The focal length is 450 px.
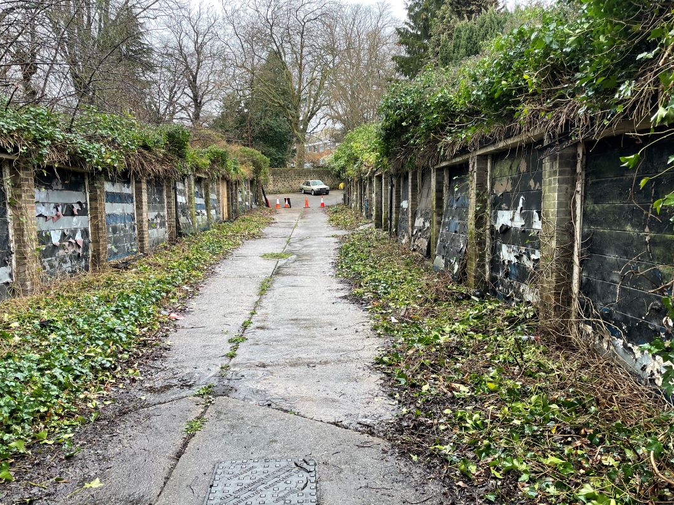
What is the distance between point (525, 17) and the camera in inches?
206

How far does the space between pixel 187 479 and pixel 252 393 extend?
4.22ft

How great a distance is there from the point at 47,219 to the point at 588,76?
308 inches

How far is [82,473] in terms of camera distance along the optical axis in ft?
10.0

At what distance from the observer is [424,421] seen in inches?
143

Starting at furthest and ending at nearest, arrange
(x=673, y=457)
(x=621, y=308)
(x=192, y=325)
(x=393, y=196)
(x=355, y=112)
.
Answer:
(x=355, y=112)
(x=393, y=196)
(x=192, y=325)
(x=621, y=308)
(x=673, y=457)

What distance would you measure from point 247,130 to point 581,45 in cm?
3616

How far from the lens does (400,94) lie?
30.3 feet

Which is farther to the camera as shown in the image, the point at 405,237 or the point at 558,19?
the point at 405,237

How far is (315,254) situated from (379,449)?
31.4ft

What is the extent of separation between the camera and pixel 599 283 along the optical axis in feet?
13.6

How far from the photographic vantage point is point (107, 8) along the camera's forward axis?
1077 centimetres

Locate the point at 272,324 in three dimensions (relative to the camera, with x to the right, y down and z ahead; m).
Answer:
(-0.92, 1.03, 6.39)

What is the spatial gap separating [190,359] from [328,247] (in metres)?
9.16

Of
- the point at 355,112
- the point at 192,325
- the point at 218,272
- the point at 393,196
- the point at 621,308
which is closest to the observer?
the point at 621,308

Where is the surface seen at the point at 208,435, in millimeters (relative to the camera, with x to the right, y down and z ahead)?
(-1001, 1426, 3499)

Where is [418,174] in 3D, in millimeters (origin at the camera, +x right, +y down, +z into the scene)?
(1908, -1832, 10645)

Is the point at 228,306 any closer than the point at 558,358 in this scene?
No

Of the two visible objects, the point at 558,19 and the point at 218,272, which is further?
the point at 218,272

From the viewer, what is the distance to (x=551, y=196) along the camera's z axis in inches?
182

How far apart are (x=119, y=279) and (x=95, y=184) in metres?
2.18

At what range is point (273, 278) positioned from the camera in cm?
967

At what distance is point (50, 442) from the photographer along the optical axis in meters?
3.35
